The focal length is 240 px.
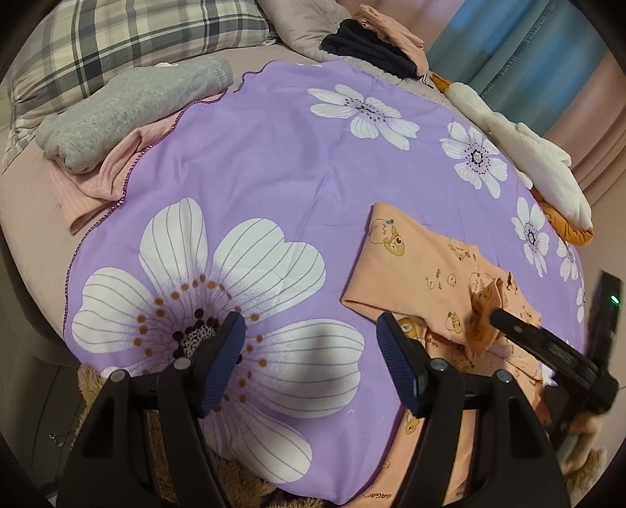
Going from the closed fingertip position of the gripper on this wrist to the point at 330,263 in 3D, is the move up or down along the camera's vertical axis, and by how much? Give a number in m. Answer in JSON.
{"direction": "up", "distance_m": 0.028}

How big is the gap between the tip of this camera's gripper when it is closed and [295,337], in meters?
0.051

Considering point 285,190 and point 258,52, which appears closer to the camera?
point 285,190

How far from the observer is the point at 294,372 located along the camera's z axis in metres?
0.159

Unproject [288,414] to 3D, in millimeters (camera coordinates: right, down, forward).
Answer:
(-18, 112, 142)

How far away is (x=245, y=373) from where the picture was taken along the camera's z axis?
0.144m

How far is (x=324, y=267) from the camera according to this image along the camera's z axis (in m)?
0.211

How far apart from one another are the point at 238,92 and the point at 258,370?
1.174 ft

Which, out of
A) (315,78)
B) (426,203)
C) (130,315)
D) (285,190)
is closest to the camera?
(130,315)

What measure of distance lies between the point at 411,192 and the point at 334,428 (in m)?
0.314

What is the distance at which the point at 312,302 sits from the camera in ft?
0.624

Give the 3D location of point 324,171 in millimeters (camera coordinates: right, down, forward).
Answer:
(13, -99, 270)

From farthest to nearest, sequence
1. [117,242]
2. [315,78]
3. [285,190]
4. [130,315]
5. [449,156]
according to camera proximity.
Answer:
[449,156] → [315,78] → [285,190] → [117,242] → [130,315]

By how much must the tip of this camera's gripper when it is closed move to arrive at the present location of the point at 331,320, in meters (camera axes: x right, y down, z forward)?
(0.015, 0.017, 0.057)

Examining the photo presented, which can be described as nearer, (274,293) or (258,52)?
(274,293)

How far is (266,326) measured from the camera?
16.9cm

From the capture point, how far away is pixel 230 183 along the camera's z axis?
21.9 centimetres

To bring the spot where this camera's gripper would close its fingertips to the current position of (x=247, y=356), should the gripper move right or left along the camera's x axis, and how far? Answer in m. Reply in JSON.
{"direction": "left", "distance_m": 0.046}

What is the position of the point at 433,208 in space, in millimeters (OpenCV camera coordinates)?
(183, -72, 330)

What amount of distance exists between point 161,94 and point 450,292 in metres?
0.368

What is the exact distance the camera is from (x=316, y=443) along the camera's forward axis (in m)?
0.136

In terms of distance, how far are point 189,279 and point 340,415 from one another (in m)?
0.152

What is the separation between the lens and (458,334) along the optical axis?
0.205 meters

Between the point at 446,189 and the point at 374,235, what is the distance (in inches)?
10.23

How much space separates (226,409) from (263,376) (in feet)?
0.119

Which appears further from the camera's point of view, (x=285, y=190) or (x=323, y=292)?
(x=285, y=190)

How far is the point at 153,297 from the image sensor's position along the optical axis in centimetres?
14.1
